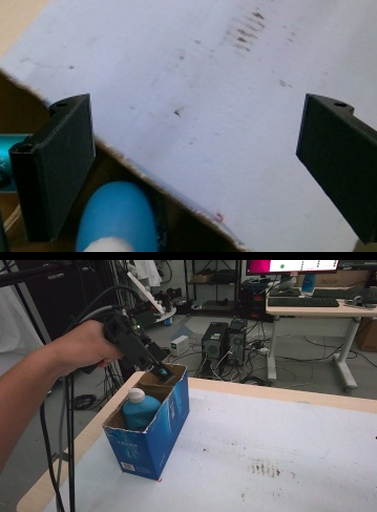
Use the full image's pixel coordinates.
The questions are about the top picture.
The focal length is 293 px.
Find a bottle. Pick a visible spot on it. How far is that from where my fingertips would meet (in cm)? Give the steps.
Where the fingertips would meet: pixel (197, 111), depth: about 11.2 cm
Bottle: pixel (118, 215), depth: about 17.9 cm
Forward = object depth - fingertip depth = 17.9 - 11.2 = 6.7 cm
Right of the fingertips: about -4.3 cm
Down from the fingertips: about 6.4 cm
Total distance = sqrt(forward^2 + right^2 + down^2) = sqrt(6.7^2 + (-4.3)^2 + 6.4^2) = 10.2 cm
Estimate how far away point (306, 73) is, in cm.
38.8
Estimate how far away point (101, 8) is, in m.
0.416
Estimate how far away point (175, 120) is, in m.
0.372
